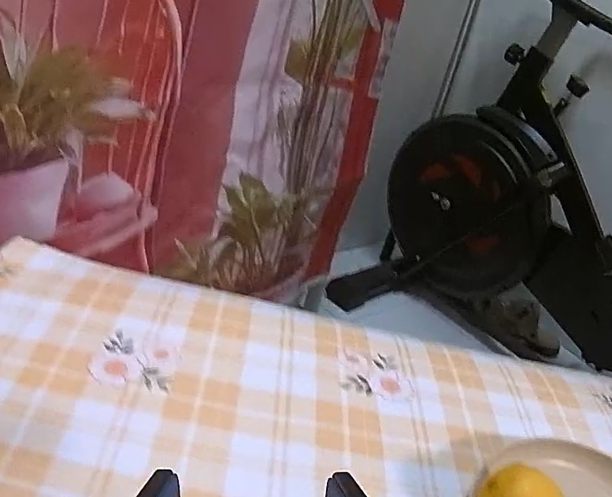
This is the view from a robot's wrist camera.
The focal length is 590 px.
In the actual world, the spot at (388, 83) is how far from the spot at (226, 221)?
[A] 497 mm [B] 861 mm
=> B
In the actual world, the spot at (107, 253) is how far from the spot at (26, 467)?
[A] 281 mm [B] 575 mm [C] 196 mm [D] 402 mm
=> D
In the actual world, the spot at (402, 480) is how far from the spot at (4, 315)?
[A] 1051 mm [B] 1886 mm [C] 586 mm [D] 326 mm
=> D
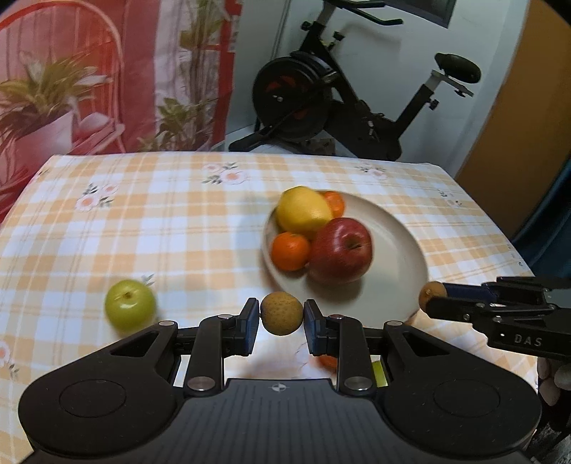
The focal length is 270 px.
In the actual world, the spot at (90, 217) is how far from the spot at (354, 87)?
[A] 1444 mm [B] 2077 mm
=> A
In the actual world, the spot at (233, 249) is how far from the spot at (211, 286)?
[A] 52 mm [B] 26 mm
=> A
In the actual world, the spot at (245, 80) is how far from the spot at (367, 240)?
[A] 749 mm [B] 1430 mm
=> B
